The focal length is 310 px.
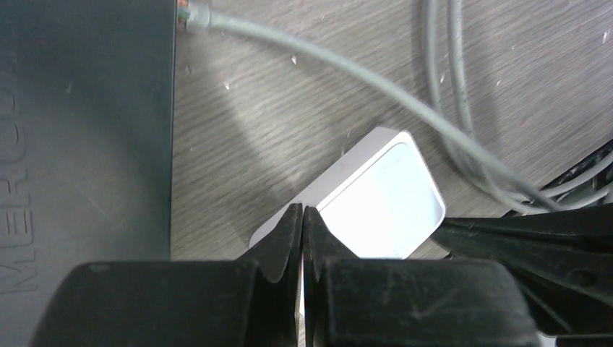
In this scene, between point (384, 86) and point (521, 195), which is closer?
point (384, 86)

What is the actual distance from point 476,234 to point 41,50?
207mm

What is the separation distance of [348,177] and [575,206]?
0.813 ft

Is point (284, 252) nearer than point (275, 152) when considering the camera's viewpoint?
Yes

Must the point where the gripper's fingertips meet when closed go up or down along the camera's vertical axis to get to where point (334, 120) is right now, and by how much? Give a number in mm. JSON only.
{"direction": "up", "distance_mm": 47}

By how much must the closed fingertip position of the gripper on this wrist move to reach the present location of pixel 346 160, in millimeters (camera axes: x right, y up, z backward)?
(24, 26, -20)

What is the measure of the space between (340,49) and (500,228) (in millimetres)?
127

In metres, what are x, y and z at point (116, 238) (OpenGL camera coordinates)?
(-0.073, -0.024, -0.118)

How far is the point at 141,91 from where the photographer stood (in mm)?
108

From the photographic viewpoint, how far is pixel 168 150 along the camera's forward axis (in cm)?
11.7

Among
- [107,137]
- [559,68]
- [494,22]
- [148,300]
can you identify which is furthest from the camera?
[559,68]

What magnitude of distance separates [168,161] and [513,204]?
0.791 feet

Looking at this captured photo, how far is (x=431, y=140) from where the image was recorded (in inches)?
7.77

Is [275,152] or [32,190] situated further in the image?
[275,152]

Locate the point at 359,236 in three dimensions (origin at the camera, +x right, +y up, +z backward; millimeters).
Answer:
(28, -32, -166)

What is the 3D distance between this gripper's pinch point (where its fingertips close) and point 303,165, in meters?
0.030

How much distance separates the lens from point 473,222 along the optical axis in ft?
0.589

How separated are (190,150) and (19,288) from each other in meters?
0.079

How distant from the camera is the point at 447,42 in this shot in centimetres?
18.2

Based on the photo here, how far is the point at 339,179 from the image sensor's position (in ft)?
0.522

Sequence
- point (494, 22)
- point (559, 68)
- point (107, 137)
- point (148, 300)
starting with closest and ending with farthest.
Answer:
point (148, 300)
point (107, 137)
point (494, 22)
point (559, 68)

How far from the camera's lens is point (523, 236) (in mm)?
159

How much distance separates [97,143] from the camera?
10.7 centimetres

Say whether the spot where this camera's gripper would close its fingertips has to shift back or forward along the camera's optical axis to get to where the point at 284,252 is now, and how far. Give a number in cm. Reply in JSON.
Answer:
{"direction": "back", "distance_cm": 6.2}

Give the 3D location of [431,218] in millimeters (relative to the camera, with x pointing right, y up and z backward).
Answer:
(74, -25, -183)

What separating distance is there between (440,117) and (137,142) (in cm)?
14.6

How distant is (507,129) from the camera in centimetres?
22.1
